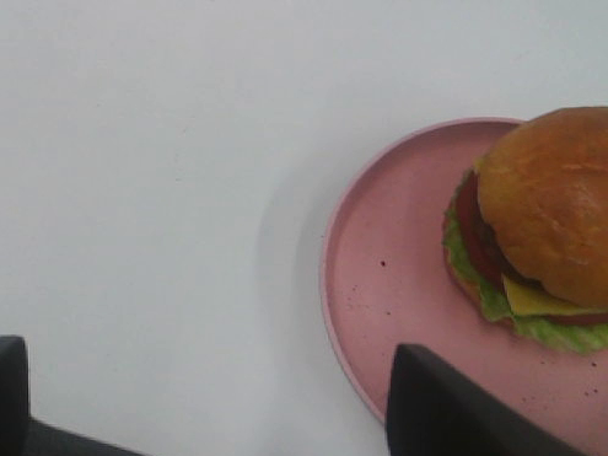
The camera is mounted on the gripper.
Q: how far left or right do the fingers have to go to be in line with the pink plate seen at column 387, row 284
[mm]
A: right: 100
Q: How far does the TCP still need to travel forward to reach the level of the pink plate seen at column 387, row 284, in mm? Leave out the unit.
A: 205
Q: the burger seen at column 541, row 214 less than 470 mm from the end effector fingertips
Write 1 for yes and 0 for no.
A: 1
